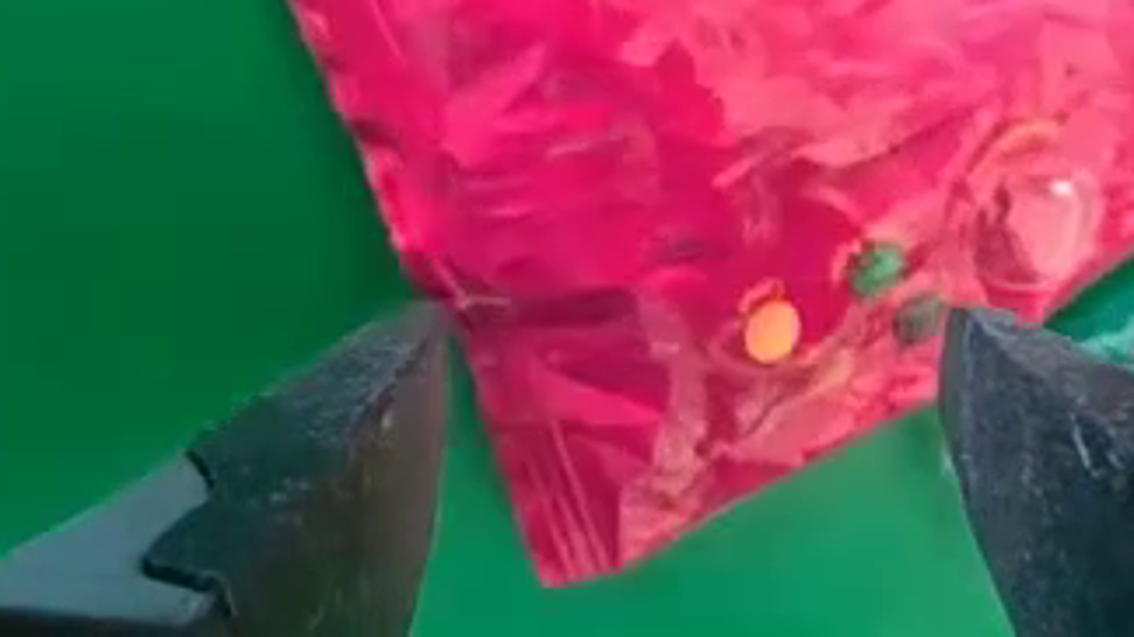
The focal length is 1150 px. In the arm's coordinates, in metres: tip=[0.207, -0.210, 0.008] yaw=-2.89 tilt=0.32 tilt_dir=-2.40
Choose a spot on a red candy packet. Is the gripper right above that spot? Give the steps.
Red candy packet: pixel (799, 78)
Going straight down, the gripper lands at: (707, 350)
Offset right in the image ≈ 0.008 m
Offset up in the image ≈ 0.027 m
Image right, in the arm's axes = (cos(yaw), sin(yaw)) = (cos(-2.89), sin(-2.89)) = (-0.969, -0.249)
Image up, in the arm's axes = (-sin(yaw), cos(yaw)) = (0.249, -0.969)
Move = offset right × image right + offset up × image up = 0.008 × (-0.969, -0.249) + 0.027 × (0.249, -0.969) = (-0.001, -0.028) m
New position = tip + move = (0.207, -0.210) + (-0.001, -0.028) = (0.206, -0.238) m
Length of the move = √((-0.001)² + (-0.028)²) = 0.028 m
Lined up (within 0.02 m)? 0.028 ≥ 0.02, so no
